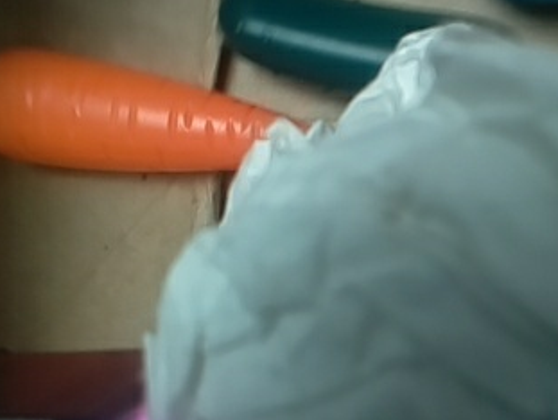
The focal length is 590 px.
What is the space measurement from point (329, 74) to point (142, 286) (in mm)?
80

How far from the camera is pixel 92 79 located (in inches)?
5.77

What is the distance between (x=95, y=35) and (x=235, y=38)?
0.148 ft

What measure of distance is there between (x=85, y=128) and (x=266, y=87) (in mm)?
46

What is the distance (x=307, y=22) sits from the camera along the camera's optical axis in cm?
13.8

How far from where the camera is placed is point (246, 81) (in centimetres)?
15.7

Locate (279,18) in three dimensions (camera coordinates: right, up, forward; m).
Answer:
(0.000, 0.045, 0.140)

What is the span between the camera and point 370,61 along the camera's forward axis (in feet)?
0.436

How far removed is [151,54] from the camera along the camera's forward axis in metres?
0.163

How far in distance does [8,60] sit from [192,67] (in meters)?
0.045

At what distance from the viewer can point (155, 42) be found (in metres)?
0.163

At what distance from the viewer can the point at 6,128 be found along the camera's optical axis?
0.153m

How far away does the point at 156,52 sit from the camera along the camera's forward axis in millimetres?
163

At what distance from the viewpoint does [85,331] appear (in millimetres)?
177

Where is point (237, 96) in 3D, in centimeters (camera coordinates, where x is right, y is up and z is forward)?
(-1.1, 3.0, 15.8)

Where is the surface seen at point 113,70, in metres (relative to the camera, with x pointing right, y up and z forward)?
(-0.041, 0.034, 0.149)
